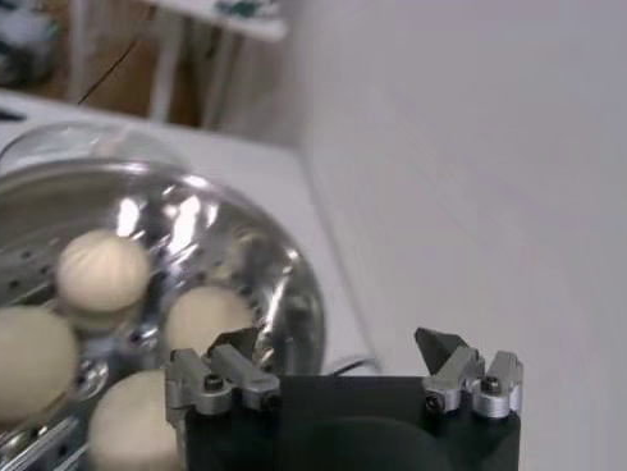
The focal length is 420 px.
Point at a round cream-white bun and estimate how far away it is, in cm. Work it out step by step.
Pixel: (10, 365)
Edge pixels: (10, 307), (10, 423)
Span in the image = 423 - 307 = 116 px
Real span ~ 7.6 cm
Depth = focal length * real span / span in the image = 420 * 7.6 / 116 = 27.5 cm
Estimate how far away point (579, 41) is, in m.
0.40
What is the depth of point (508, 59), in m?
0.47
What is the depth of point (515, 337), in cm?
42.8
